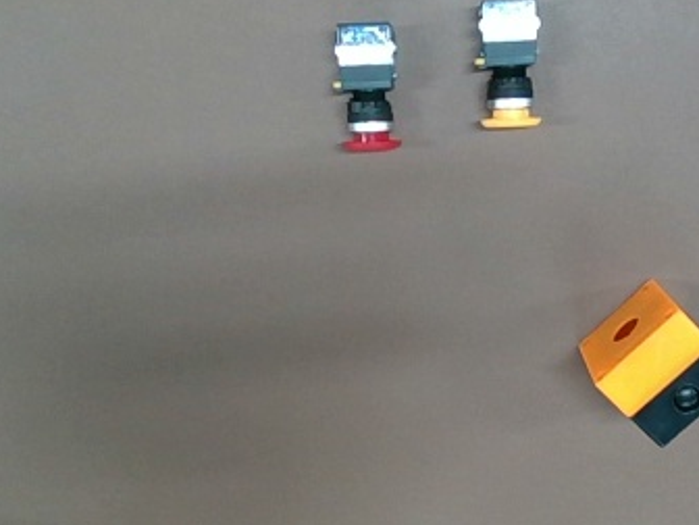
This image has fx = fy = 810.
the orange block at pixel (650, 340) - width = 7.1 cm
